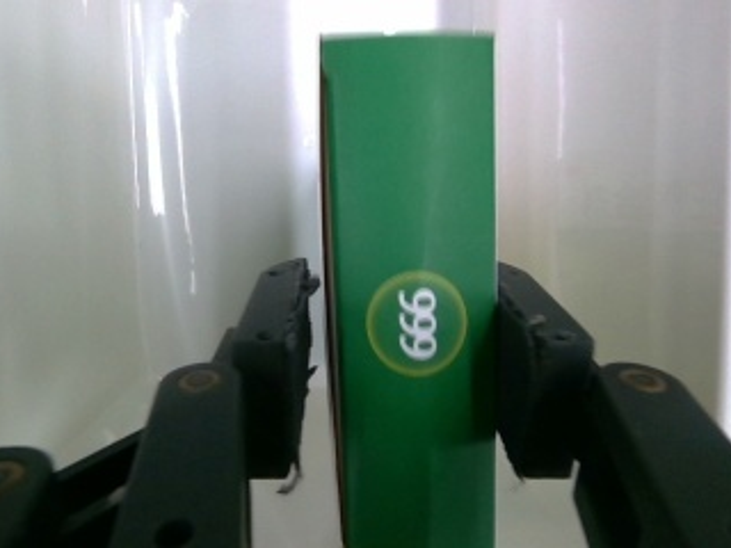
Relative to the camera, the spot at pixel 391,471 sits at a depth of 8.4 cm.
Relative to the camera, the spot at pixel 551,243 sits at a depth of 22.3 cm.
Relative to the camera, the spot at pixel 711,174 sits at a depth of 21.6 cm.
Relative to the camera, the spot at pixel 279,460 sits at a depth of 7.9 cm.
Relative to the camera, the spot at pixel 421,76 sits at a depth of 7.4 cm.
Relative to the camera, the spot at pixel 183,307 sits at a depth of 21.5 cm.
